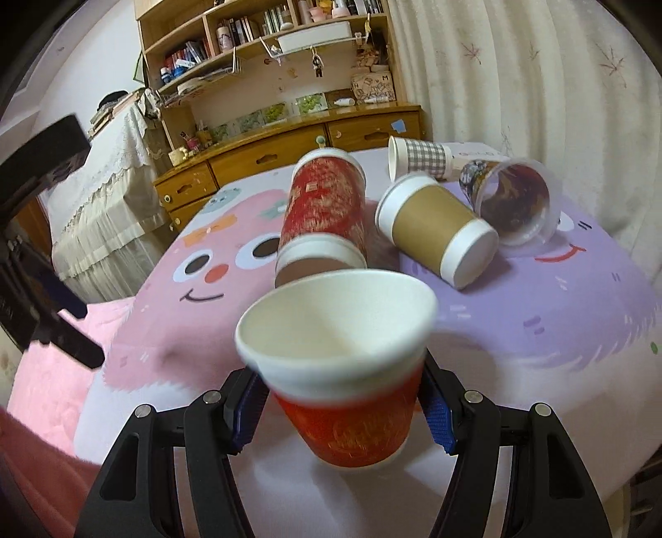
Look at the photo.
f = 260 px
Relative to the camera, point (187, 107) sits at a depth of 102 cm.
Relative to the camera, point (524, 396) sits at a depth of 12 cm.
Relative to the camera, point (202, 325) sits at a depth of 22 cm.
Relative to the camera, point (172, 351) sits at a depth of 21 cm.
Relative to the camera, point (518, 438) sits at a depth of 6 cm.
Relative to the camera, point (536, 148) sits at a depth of 32 cm.
